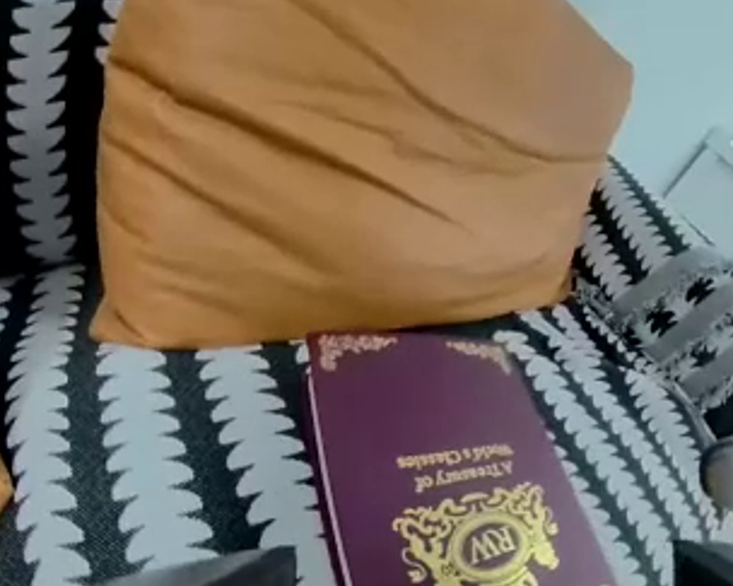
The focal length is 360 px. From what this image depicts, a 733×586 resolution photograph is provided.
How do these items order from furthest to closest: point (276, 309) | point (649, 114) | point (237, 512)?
point (649, 114) > point (276, 309) > point (237, 512)

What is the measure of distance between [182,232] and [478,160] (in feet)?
0.749

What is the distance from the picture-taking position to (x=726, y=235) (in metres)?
0.800

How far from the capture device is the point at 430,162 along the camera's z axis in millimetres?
279

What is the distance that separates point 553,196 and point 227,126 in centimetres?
31.6

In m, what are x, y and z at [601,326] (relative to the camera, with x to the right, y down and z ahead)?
(0.288, 0.033, 0.385)

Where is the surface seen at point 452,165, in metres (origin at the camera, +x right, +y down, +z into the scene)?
(0.064, -0.105, 0.288)

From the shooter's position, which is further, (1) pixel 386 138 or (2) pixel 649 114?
(2) pixel 649 114

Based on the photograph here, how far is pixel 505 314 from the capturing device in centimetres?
37.8

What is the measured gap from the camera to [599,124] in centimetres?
36.8

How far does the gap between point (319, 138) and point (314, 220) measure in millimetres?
52

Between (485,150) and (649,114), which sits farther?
(649,114)

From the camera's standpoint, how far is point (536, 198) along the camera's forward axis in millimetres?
350

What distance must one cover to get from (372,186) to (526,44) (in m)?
0.193

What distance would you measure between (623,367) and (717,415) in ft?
0.506

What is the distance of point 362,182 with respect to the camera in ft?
0.847

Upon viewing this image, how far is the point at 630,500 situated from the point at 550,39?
1.438ft

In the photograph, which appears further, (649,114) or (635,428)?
(649,114)

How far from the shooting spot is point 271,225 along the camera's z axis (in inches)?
9.66

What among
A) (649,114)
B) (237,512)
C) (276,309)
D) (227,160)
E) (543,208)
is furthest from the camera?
(649,114)

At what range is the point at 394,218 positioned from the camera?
0.276 m

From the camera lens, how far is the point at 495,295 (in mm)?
364

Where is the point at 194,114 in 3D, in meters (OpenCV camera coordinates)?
(-0.102, -0.103, 0.211)
